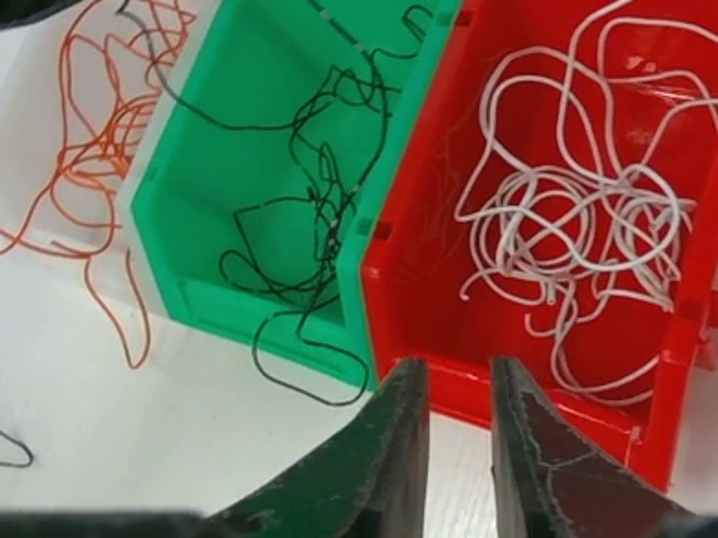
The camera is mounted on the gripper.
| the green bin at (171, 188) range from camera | 361 mm. |
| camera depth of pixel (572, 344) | 316 mm. |
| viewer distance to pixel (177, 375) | 418 mm. |
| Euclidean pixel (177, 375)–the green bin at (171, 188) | 107 mm. |
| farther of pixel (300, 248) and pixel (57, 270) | Pixel (57, 270). |
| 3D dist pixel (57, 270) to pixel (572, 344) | 310 mm. |
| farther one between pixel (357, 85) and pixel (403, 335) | Pixel (357, 85). |
